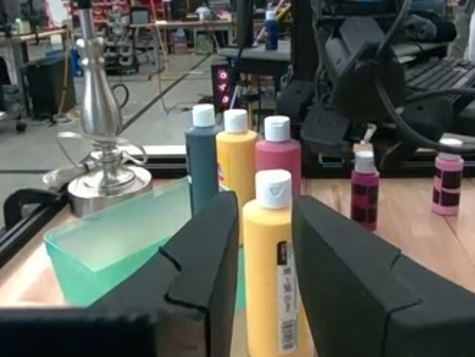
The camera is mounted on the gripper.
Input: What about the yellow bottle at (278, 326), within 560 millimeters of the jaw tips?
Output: Yes.
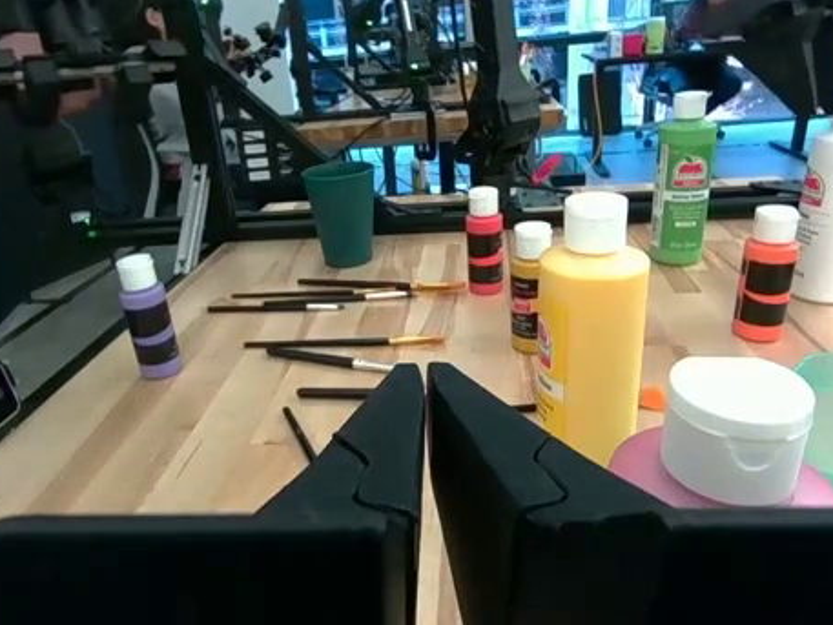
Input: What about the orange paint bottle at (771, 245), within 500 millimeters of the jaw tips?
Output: Yes.
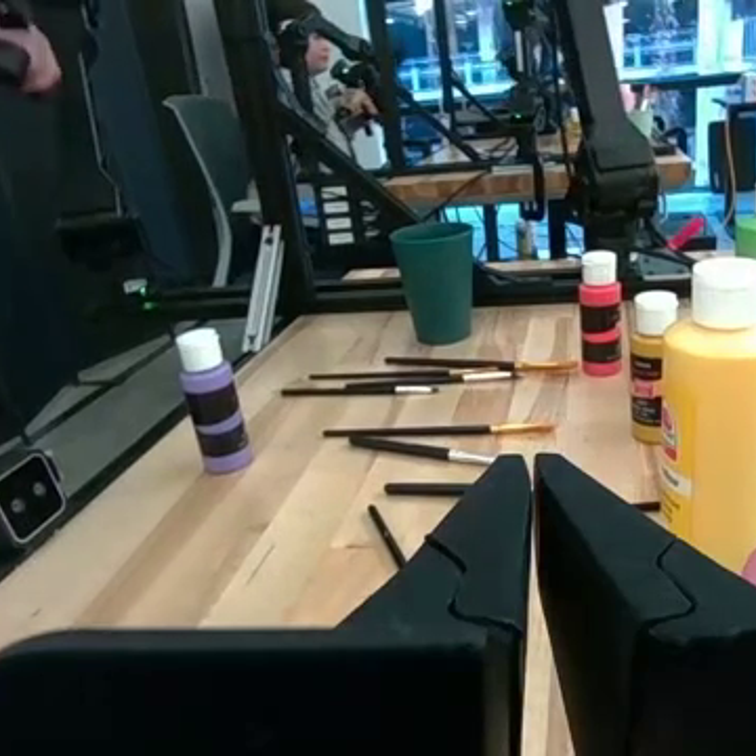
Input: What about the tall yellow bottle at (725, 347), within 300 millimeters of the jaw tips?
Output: Yes.
